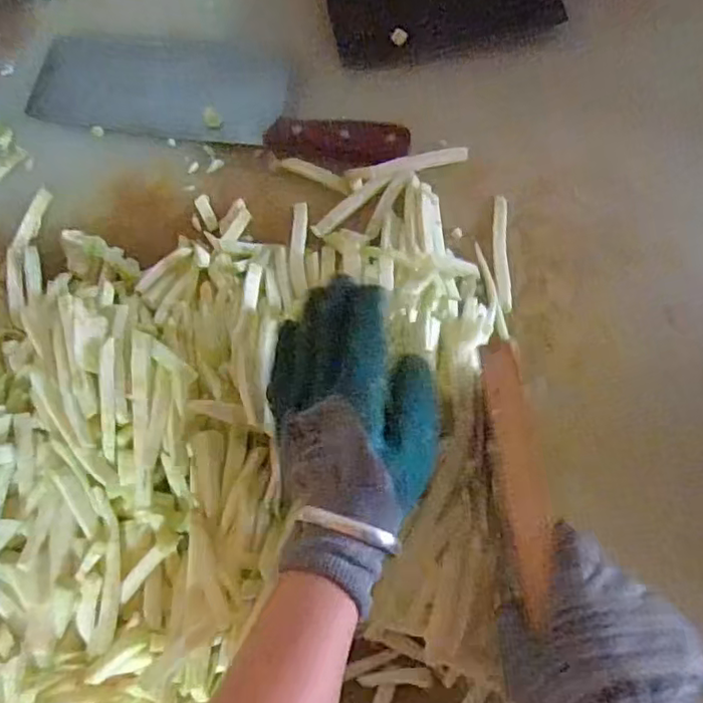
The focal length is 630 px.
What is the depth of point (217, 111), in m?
0.55
